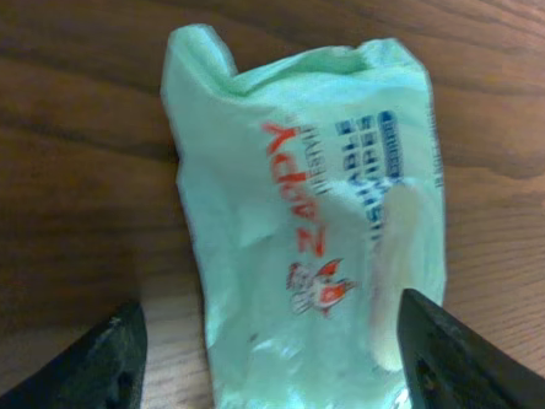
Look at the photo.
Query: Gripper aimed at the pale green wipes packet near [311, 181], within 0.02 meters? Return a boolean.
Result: false
